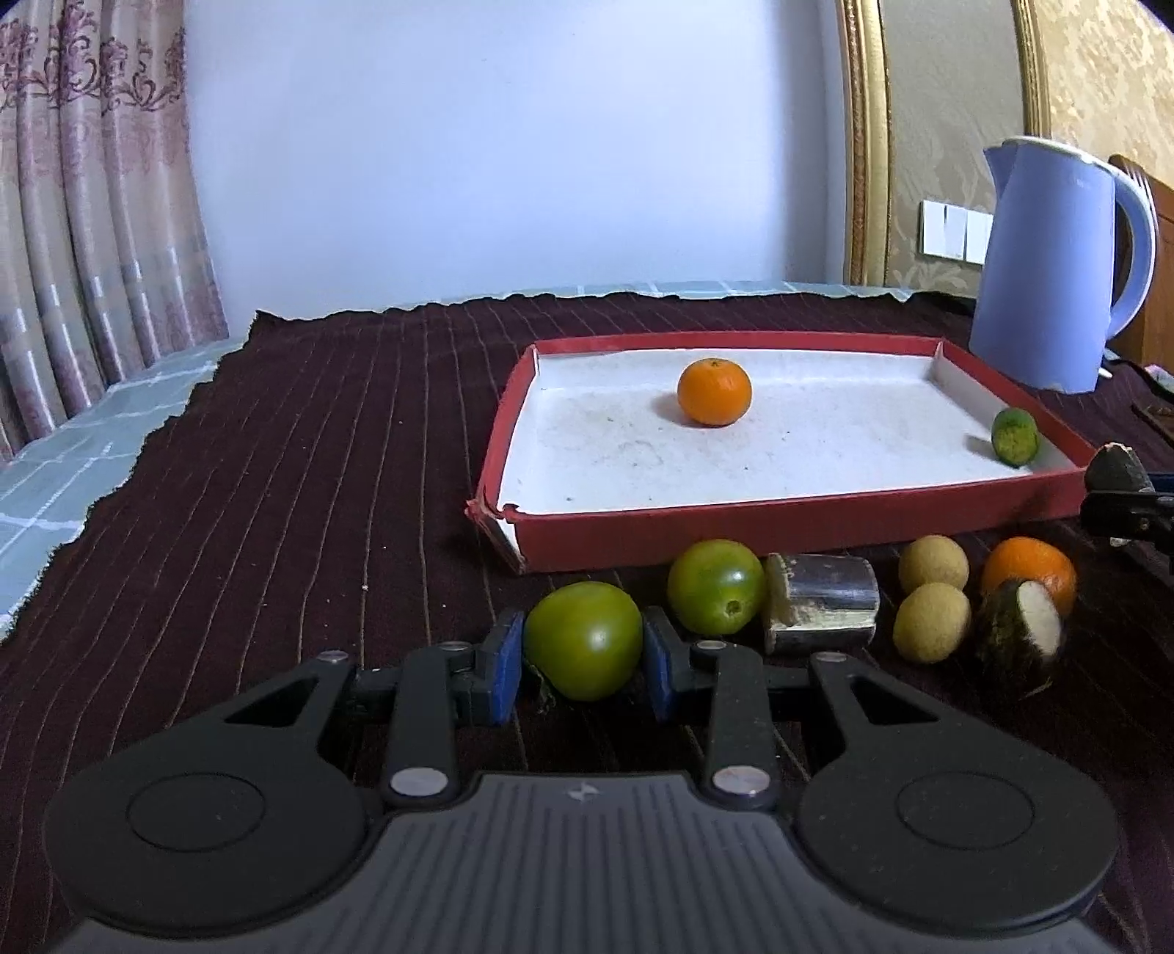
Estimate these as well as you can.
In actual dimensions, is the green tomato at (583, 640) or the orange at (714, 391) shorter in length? The green tomato.
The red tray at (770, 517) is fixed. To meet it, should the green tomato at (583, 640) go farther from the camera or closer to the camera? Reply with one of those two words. Farther.
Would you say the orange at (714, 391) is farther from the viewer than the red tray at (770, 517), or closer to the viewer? Farther.
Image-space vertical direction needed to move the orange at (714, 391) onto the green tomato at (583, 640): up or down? Down.
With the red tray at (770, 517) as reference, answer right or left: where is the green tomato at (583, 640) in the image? Left.
